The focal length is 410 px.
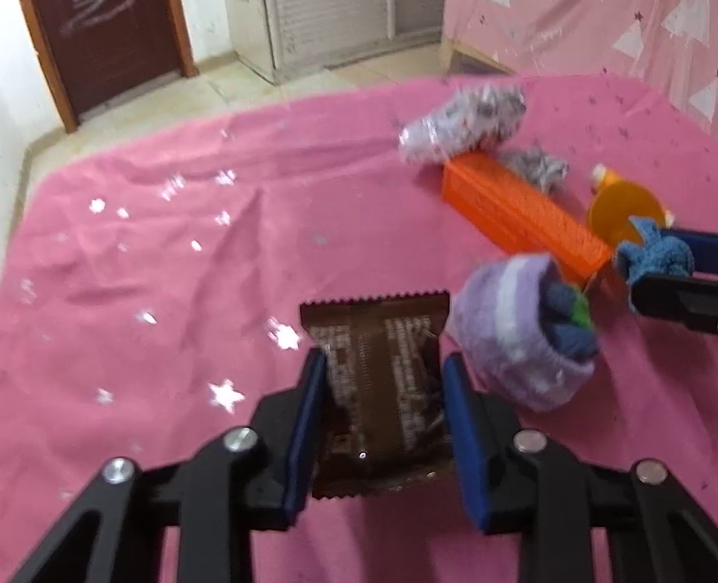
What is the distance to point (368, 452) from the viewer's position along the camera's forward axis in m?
0.109

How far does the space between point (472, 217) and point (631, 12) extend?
147.4 cm

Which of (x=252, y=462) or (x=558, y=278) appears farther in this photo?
(x=558, y=278)

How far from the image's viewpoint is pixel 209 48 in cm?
213.3

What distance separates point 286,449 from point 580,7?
5.496ft

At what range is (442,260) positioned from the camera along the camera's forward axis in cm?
18.5

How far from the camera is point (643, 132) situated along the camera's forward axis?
0.845ft

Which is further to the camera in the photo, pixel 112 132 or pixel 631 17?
pixel 112 132

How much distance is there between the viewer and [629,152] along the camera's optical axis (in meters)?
0.239

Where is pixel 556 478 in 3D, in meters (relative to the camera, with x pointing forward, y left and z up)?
(0.066, -0.036, -0.036)

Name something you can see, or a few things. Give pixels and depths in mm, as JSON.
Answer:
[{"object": "brown foil snack wrapper", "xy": [378, 373], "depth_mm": 114}]

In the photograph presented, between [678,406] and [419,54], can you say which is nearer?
[678,406]

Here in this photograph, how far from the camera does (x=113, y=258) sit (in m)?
0.197

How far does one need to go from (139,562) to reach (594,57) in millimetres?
1679

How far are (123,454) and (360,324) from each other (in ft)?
0.353

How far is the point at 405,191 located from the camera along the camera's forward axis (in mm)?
216

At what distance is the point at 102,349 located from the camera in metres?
0.162

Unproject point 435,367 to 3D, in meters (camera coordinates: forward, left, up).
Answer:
(0.118, -0.022, -0.022)
